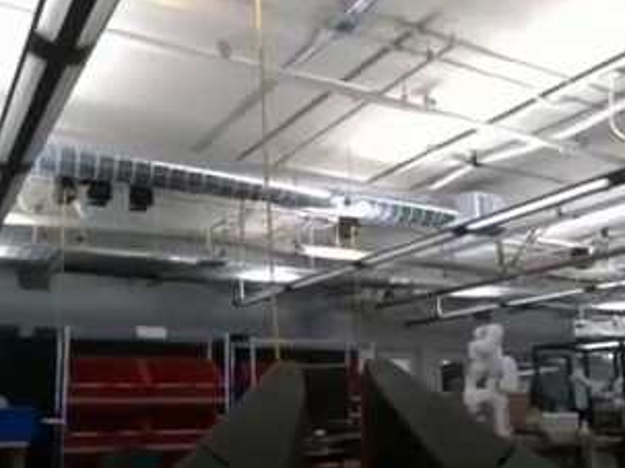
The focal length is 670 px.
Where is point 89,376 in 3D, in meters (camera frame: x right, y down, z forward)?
(-1.328, 0.846, 3.835)

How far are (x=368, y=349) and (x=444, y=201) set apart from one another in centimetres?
129.7

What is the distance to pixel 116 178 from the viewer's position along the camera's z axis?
12.786 ft

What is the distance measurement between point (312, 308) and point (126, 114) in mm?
2266

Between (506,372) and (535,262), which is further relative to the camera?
(535,262)

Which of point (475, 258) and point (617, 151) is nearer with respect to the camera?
point (617, 151)

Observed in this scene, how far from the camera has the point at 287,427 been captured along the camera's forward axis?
7.8 centimetres

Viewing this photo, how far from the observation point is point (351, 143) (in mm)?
4343

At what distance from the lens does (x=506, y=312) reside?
17.694 feet

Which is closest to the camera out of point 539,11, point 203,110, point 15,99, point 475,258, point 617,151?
point 15,99

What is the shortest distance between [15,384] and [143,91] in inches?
82.21

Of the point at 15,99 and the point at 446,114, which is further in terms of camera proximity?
the point at 446,114

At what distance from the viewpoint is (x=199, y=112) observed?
150.04 inches

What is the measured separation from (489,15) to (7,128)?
2.18m

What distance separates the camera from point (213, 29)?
3.11m

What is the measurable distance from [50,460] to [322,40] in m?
2.83

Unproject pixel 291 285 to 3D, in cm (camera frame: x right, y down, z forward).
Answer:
(-17.7, 42.1, 537.5)

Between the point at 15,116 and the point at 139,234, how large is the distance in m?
2.61

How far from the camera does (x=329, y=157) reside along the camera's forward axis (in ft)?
14.78

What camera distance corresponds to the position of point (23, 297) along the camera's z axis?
476.0cm

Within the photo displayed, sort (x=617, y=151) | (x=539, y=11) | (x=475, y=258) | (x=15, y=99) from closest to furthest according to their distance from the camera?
(x=15, y=99) < (x=539, y=11) < (x=617, y=151) < (x=475, y=258)

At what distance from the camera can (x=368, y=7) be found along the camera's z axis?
300.2 cm

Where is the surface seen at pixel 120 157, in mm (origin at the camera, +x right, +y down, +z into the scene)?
(-1114, -439, 3810)
